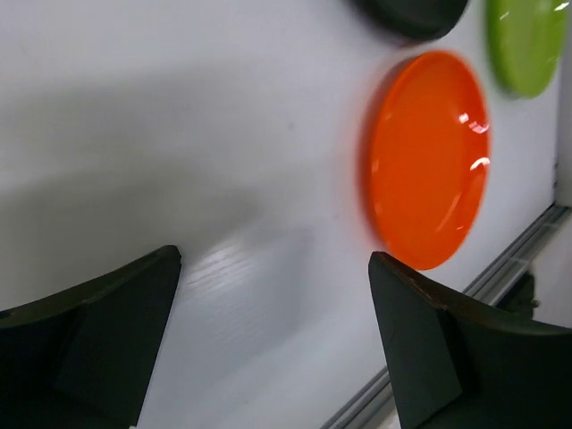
Input: How far does point [190, 406] lie from the point of view of this shot?
Output: Around 16cm.
Input: Compute the depth of point [354, 209] in camera coordinates.
Output: Roughly 22cm.
Input: What distance separates point [210, 151] from the camera?
Output: I'd estimate 15cm.
Input: Say which is more distant from the camera: point [460, 406] or point [98, 129].
Output: That would be point [98, 129].
Input: For this image, determine the depth of point [242, 300].
Output: Looks like 17cm.
Input: Estimate the real-world distance between point [242, 300] and point [326, 77].
Output: They're about 13cm apart.
Input: What's the camera's distance to point [326, 77]?
Output: That's 19cm.
Input: Point [210, 151] from point [98, 129], distance?
Output: roughly 4cm
